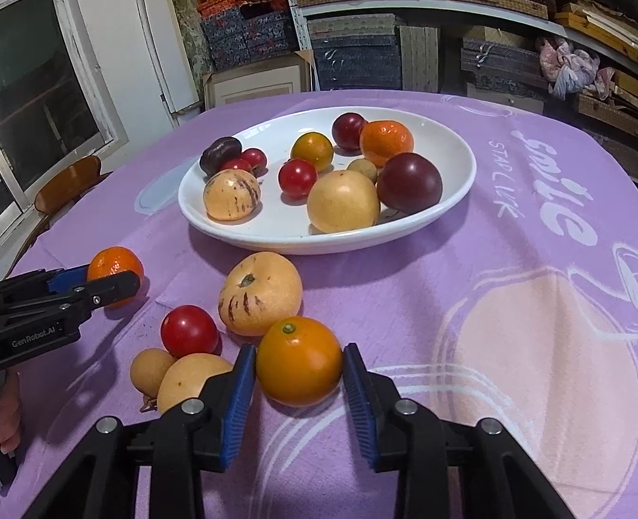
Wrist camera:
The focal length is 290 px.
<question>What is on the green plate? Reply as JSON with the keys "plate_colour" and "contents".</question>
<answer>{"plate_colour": "white, not green", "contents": "assorted round fruits and vegetables"}</answer>
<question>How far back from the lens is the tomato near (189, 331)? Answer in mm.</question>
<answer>approximately 129 mm</answer>
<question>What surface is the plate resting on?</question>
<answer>A table with a purple cloth</answer>
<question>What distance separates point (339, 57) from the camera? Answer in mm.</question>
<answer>approximately 1095 mm</answer>
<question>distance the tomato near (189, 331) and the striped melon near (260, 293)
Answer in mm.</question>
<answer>approximately 41 mm</answer>
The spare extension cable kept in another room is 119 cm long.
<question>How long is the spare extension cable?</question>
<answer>The spare extension cable is 119 cm long.</answer>
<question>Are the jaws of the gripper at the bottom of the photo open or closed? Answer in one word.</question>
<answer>Open</answer>
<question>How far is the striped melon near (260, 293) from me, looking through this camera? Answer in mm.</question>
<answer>approximately 133 mm</answer>
